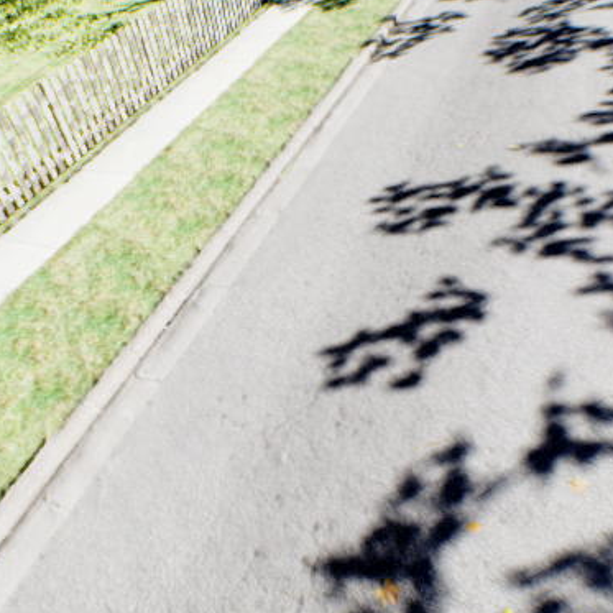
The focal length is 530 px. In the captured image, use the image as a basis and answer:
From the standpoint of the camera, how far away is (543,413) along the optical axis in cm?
409

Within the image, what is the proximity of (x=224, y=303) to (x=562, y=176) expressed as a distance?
12.8 ft

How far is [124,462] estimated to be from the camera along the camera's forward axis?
4079 mm

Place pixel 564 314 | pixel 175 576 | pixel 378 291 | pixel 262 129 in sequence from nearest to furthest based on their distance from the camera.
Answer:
pixel 175 576 → pixel 564 314 → pixel 378 291 → pixel 262 129

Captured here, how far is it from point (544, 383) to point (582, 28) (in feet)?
23.6

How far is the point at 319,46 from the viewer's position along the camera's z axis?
1002 cm

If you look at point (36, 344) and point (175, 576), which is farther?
point (36, 344)

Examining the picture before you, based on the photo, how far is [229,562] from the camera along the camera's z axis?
11.3ft

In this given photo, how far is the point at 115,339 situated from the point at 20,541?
1.99 metres

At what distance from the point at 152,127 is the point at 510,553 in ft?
25.7

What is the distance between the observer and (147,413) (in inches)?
174

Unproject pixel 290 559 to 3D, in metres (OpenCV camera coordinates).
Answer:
(-0.13, 1.68, 3.43)

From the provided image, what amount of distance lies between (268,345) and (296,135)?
390cm

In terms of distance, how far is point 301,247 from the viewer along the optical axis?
19.3 feet

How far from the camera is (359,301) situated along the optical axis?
5158 mm

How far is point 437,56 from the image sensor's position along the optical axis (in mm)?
9144

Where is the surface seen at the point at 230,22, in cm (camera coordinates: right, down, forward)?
(-173, -619, 1164)

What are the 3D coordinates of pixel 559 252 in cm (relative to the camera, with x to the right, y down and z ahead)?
(230, -49, 535)

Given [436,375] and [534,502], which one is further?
[436,375]

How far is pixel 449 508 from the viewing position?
361 cm

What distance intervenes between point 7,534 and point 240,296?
300cm

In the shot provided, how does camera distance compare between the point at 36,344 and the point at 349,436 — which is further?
the point at 36,344

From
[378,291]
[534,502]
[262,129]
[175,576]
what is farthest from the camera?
[262,129]
